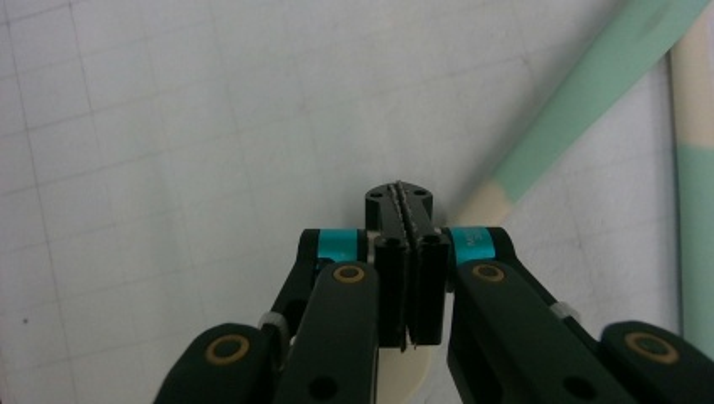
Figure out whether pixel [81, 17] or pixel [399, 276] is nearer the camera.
pixel [399, 276]
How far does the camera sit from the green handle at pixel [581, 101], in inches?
~4.4 inches
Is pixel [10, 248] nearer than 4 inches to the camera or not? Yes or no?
no
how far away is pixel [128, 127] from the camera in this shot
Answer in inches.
~4.8 inches
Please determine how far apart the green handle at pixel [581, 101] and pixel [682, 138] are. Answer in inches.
~1.2 inches
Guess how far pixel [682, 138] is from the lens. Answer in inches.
~4.2 inches
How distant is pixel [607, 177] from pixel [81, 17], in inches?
~7.0 inches
